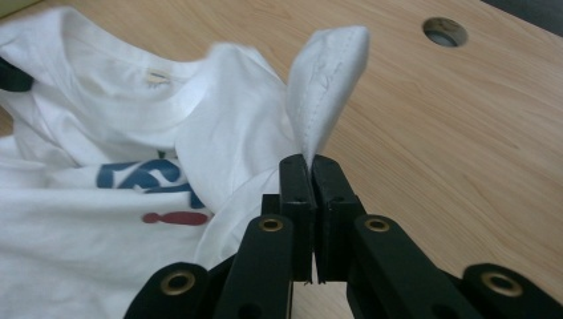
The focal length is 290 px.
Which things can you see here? I can see a white T-shirt with a printed design, a black gripper, and a table with a round hole in it.
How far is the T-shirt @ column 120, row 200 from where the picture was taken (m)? About 0.185 m
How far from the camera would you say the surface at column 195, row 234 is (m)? About 0.194 m
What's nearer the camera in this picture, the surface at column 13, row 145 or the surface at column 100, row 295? The surface at column 100, row 295
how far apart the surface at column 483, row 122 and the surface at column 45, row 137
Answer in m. About 0.356 m
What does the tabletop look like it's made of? It looks like wood or a wood-grain laminate.
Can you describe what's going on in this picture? A black gripper is pinching part of a white T-shirt that is lying on a light wood-look table.
